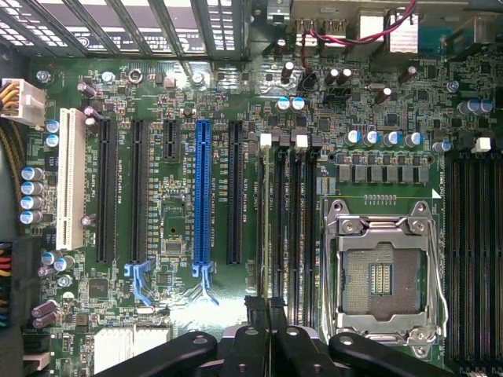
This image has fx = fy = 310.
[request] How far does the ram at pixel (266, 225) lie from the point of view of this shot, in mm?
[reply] 197
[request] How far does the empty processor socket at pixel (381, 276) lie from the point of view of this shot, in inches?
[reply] 7.9
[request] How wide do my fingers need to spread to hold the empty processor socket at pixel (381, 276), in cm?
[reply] 4.8
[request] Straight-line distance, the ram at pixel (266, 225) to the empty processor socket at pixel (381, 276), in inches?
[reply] 3.3
